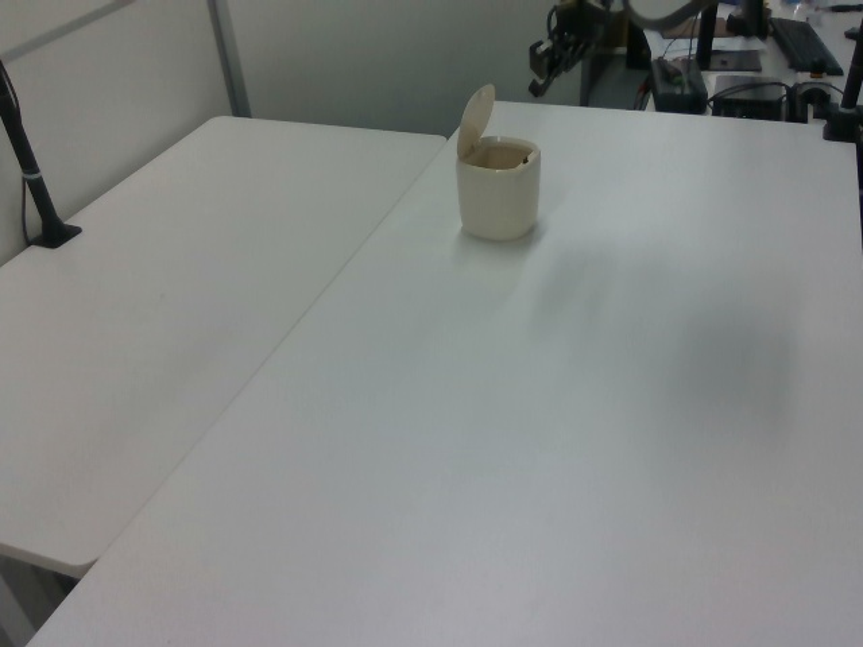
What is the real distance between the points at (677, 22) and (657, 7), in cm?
3.2
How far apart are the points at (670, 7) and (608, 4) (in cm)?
15.5
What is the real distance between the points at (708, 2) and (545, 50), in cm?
26.7
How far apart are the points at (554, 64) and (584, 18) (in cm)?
9.2
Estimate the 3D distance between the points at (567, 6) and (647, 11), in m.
0.185
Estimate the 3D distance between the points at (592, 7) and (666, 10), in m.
0.188
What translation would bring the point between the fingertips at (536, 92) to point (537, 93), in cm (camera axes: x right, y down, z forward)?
0.0, 0.6, -1.3
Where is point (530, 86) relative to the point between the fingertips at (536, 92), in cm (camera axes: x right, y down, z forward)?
-1.0, -0.3, -1.8
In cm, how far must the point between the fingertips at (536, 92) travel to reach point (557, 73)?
4.8
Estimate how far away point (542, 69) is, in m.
1.171
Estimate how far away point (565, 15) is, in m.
1.119
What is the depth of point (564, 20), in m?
1.122
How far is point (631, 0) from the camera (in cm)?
96.0
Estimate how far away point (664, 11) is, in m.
0.946
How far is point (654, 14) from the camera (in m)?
0.952
